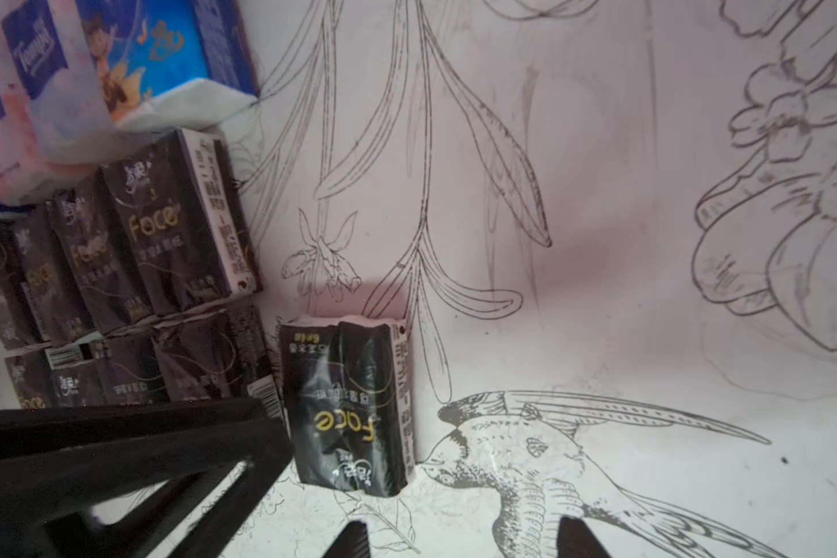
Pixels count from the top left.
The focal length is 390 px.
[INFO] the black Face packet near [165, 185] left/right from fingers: Left 12.0 centimetres.
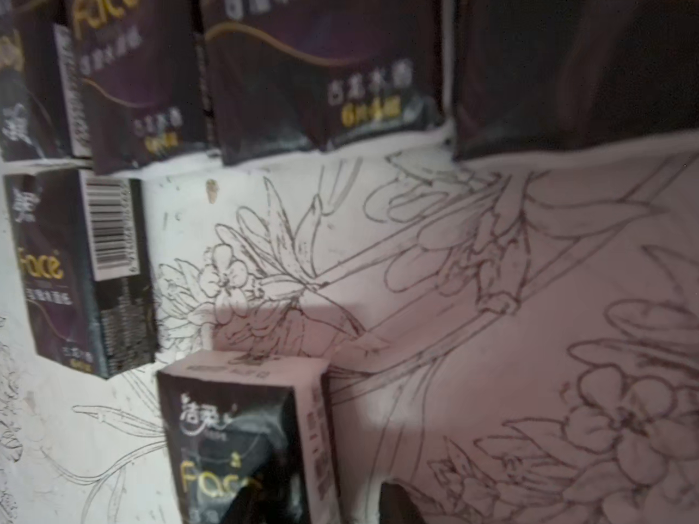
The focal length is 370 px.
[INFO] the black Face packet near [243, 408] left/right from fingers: Left 1.9 centimetres.
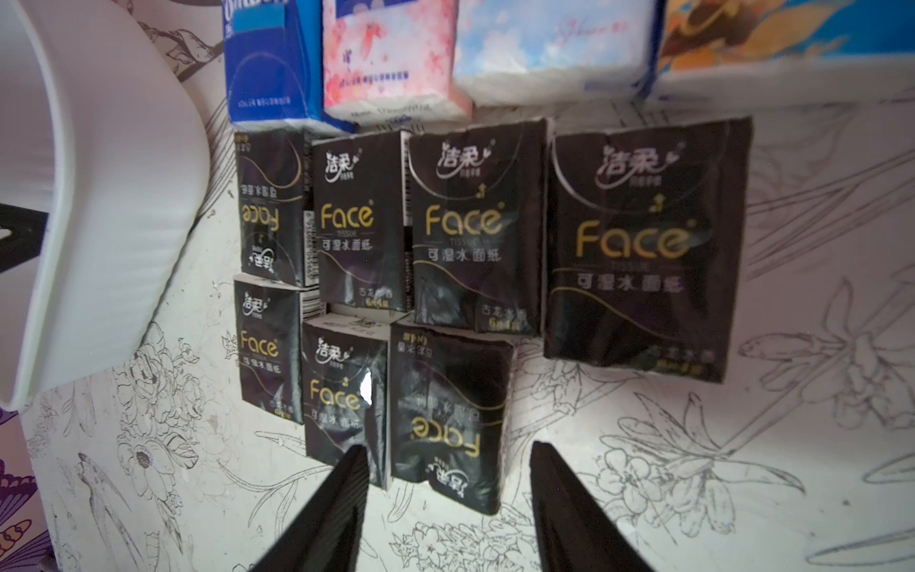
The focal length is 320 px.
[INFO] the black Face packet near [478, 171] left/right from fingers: Right 0.8 centimetres.
